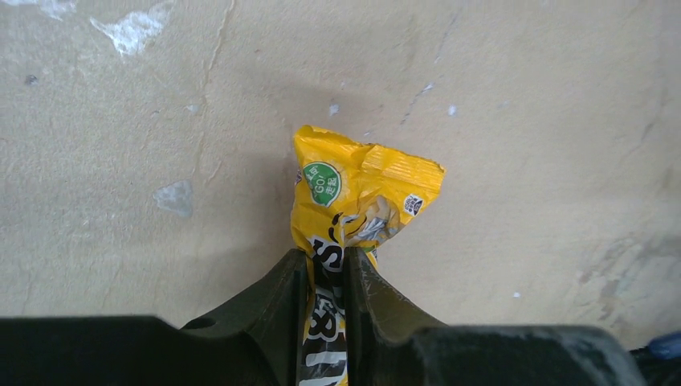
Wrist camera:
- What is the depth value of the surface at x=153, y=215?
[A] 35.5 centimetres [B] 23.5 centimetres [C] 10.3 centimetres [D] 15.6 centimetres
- D
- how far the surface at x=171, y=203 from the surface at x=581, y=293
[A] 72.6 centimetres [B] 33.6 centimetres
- B
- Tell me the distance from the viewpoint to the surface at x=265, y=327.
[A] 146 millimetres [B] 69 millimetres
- B
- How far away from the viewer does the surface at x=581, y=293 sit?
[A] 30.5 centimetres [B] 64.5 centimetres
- A
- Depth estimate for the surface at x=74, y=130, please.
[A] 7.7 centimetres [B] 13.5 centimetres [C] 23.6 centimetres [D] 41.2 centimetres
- B
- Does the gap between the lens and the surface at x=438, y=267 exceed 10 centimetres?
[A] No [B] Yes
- B
